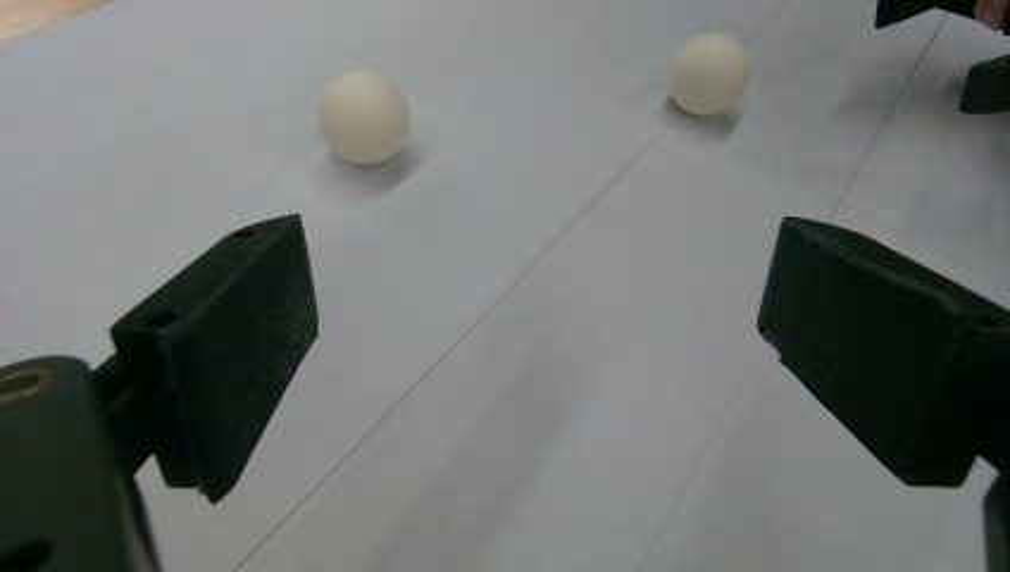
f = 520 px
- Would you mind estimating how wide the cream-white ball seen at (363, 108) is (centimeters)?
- 3.7 cm
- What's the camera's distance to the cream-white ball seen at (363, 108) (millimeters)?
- 216 mm
